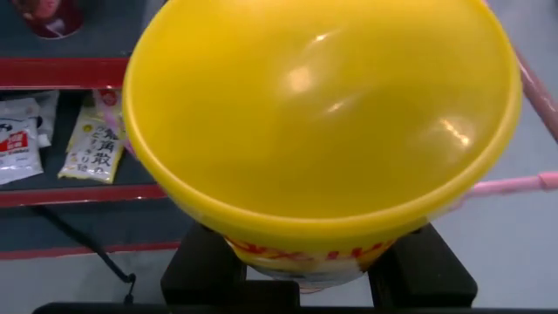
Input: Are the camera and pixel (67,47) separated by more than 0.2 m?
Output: yes
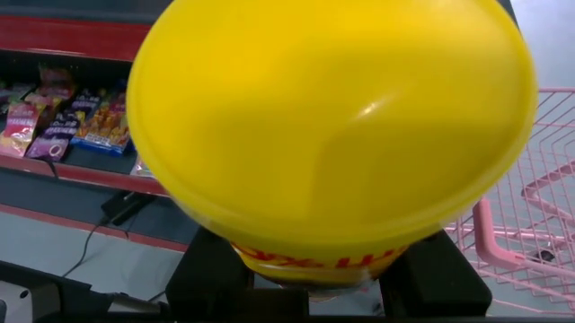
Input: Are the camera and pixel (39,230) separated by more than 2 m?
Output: no
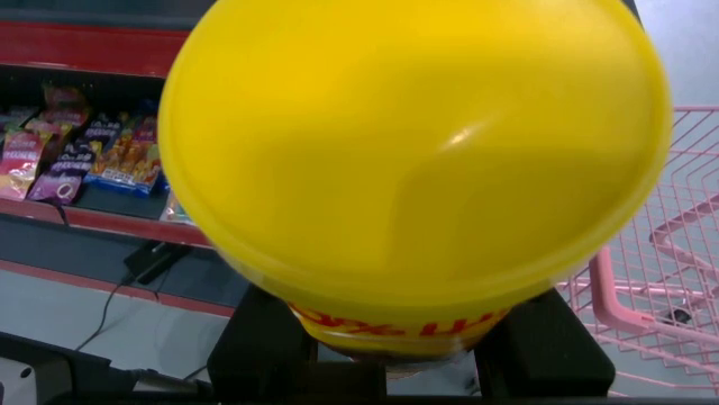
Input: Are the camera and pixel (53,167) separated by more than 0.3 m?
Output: yes
